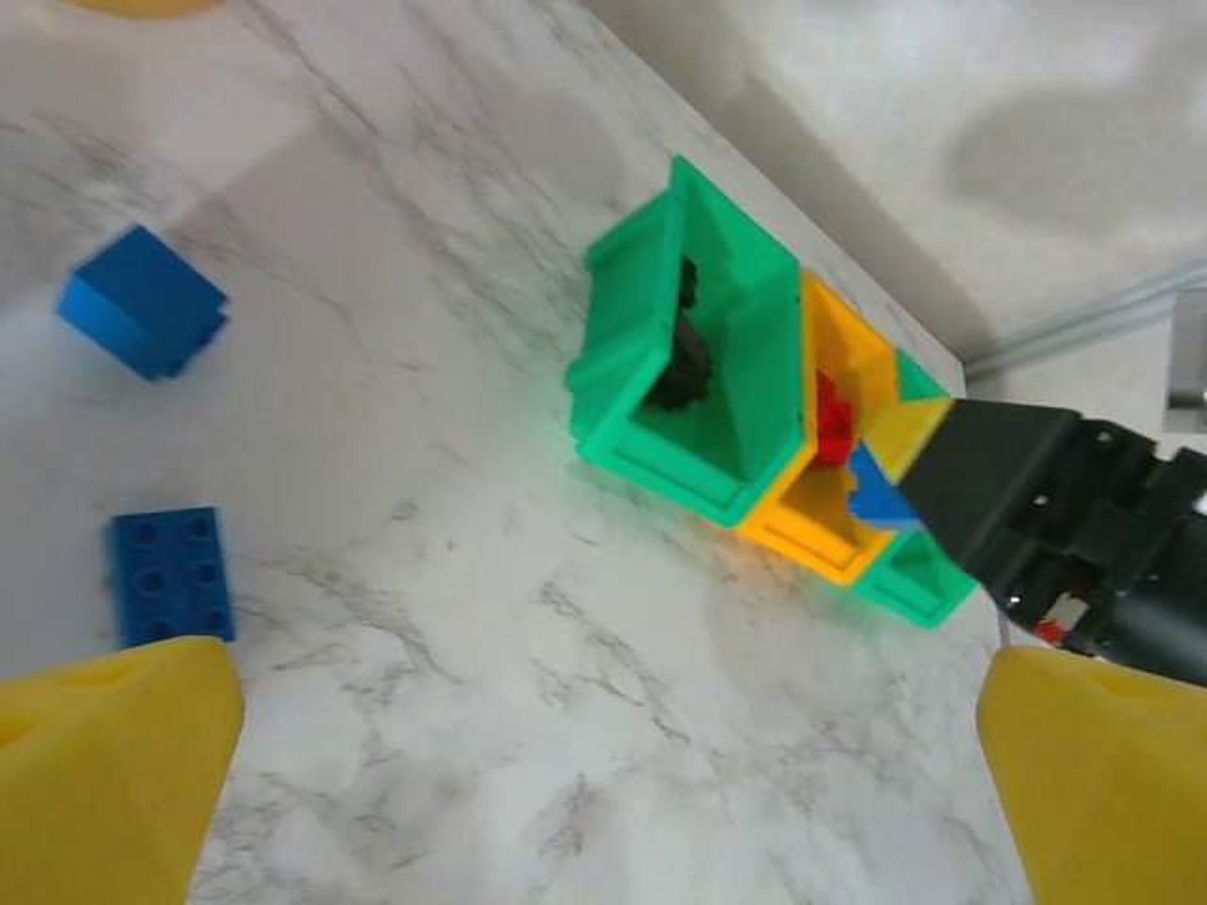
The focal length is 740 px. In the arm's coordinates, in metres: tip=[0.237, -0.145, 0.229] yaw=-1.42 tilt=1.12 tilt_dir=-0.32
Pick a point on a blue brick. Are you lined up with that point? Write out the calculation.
Blue brick: at (165, 555)
Going straight down, the gripper lands at: (154, 728)
Gap right in the image ≈ -0.014 m
Gap up in the image ≈ 0.052 m
Image right, in the arm's axes = (cos(yaw), sin(yaw)) = (cos(-1.42), sin(-1.42)) = (0.150, -0.989)
Image up, in the arm's axes = (-sin(yaw), cos(yaw)) = (0.989, 0.150)
Move = gap right * image right + gap up * image up = -0.014 * (0.150, -0.989) + 0.052 * (0.989, 0.150) = (0.049, 0.022) m
New position = tip + move = (0.237, -0.145) + (0.049, 0.022) = (0.286, -0.123) m
Length of the move = sqrt(0.049^2 + 0.022^2) = 0.054 m
Lined up (within 0.02 m)? 0.054 >= 0.02, so no
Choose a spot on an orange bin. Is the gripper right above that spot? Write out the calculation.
Orange bin: at (802, 519)
Going straight down, the gripper lands at: (154, 728)
Gap right in the image ≈ 0.317 m
Gap up in the image ≈ 0.136 m
Image right, in the arm's axes = (cos(yaw), sin(yaw)) = (cos(-1.42), sin(-1.42)) = (0.150, -0.989)
Image up, in the arm's axes = (-sin(yaw), cos(yaw)) = (0.989, 0.150)
Move = gap right * image right + gap up * image up = 0.317 * (0.150, -0.989) + 0.136 * (0.989, 0.150) = (0.182, -0.293) m
New position = tip + move = (0.237, -0.145) + (0.182, -0.293) = (0.419, -0.438) m
Length of the move = sqrt(0.182^2 + (-0.293)^2) = 0.345 m
Lined up (within 0.02 m)? 0.345 >= 0.02, so no
